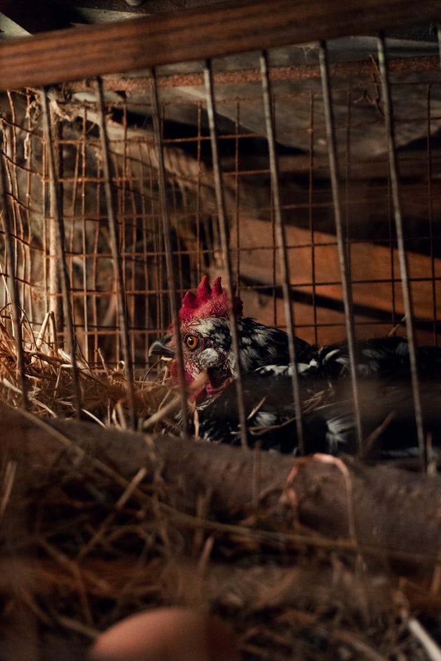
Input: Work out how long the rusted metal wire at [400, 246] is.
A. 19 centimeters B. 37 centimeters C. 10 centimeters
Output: B
